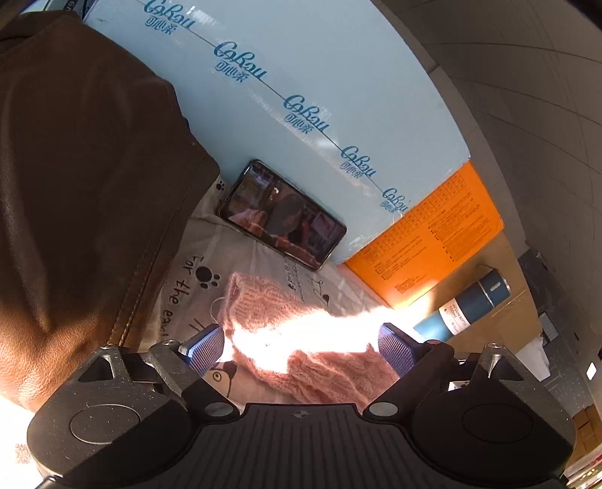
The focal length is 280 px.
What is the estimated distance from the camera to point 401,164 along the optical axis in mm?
317

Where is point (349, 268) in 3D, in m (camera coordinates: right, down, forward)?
(0.083, 0.015, 0.488)

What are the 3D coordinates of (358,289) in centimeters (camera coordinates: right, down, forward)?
(8.5, 4.5, 41.3)

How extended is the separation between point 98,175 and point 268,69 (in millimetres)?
183

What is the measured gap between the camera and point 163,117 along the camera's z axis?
158 millimetres

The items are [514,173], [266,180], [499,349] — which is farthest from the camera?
[514,173]

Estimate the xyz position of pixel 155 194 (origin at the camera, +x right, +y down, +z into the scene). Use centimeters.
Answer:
(-8.2, -3.6, 13.9)

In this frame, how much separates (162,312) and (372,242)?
37.5cm

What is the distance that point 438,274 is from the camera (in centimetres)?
49.0

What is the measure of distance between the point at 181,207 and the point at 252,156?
0.142 m

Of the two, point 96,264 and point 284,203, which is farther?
point 284,203

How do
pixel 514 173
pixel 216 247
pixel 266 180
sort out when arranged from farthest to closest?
pixel 514 173 → pixel 266 180 → pixel 216 247

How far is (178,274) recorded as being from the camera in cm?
18.3

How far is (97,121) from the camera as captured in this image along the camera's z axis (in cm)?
11.2

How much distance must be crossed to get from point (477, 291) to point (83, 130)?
0.572m

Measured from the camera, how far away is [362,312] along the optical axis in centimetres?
38.3

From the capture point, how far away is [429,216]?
0.433m

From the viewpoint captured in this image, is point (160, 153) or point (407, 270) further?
point (407, 270)

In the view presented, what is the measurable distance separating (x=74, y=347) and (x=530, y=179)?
181.75 inches

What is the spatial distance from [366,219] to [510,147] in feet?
13.658

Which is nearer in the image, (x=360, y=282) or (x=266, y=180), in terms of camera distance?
(x=266, y=180)

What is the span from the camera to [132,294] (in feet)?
0.359

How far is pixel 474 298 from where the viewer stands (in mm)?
446
